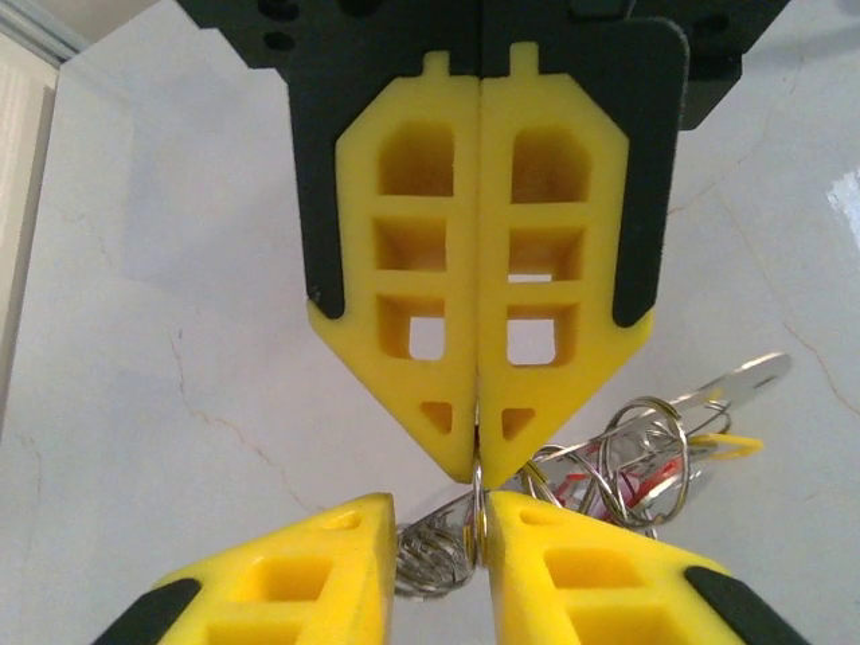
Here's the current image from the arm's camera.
Suppose the picture were reflected as in a mirror. Where would the keys @ (739, 380) sit relative to the gripper, right or left? Answer: Left.
If the keys @ (739, 380) were slid left in the camera's view with the gripper held still, would the two get closer? Answer: Yes.
